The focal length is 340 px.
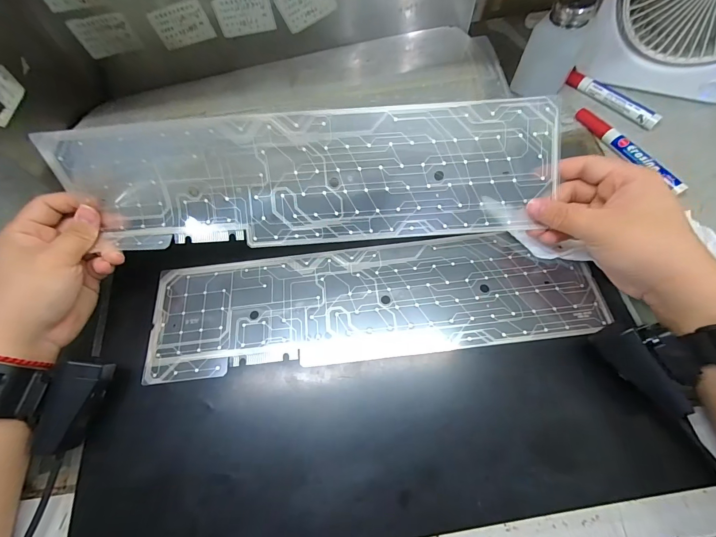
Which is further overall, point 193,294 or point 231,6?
point 231,6

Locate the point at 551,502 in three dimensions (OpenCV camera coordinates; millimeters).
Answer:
(139, 169, 241)

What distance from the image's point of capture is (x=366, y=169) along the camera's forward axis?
0.299 m

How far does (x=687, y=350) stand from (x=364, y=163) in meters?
0.278

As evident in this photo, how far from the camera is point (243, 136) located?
11.22 inches

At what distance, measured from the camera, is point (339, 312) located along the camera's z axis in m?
0.315

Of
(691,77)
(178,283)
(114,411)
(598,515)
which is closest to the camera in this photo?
(598,515)

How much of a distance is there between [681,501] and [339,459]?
9.80 inches

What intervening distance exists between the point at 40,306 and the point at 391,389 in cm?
28.5

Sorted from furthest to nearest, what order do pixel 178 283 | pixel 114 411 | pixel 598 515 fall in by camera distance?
pixel 178 283, pixel 114 411, pixel 598 515

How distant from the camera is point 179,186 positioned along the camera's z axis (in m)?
0.301

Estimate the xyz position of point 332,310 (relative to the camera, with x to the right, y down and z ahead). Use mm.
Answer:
(-24, 40, 316)

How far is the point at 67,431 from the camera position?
0.835 ft

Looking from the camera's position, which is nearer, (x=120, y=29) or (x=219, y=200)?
(x=219, y=200)

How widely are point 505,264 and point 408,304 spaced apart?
10.4 cm

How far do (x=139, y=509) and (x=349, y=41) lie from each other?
51.9cm

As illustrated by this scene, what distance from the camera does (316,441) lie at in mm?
266

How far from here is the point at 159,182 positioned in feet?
0.975

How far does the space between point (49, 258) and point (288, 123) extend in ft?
0.719

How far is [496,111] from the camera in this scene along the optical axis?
0.947 ft

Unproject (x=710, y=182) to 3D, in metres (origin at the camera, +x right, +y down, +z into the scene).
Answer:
(0.381, -0.093, 0.362)

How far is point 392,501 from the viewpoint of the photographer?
0.814 ft
